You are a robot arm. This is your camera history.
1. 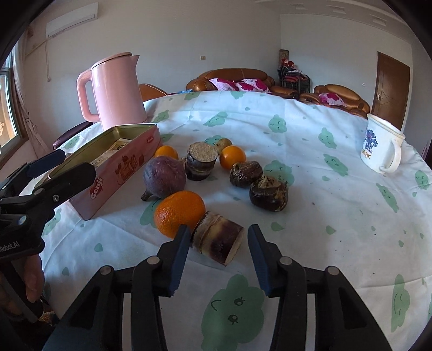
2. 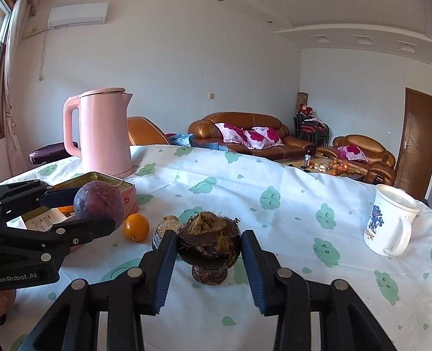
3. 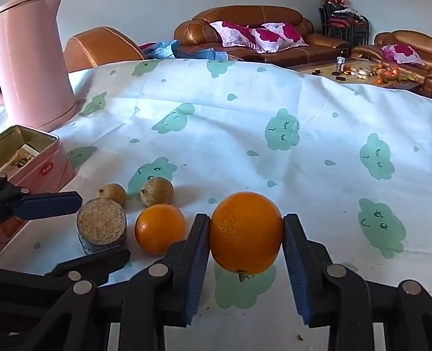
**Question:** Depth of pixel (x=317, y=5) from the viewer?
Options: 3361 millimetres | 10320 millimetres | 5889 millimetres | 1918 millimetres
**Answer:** 3361 millimetres

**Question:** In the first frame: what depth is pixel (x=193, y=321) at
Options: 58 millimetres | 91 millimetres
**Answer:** 91 millimetres

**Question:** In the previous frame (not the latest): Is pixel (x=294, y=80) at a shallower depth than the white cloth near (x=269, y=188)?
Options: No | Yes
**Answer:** No

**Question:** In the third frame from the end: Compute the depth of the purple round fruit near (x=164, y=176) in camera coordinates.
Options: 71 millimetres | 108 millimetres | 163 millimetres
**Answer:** 163 millimetres

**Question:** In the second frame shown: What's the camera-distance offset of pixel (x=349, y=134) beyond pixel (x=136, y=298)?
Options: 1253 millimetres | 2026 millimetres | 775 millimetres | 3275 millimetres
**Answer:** 3275 millimetres

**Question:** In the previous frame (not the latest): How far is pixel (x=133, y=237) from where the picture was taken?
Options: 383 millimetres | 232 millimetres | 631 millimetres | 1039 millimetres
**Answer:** 232 millimetres

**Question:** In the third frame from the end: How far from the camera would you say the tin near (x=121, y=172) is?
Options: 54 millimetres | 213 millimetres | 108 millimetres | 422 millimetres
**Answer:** 213 millimetres

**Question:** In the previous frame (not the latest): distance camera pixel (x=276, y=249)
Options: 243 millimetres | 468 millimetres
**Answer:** 243 millimetres

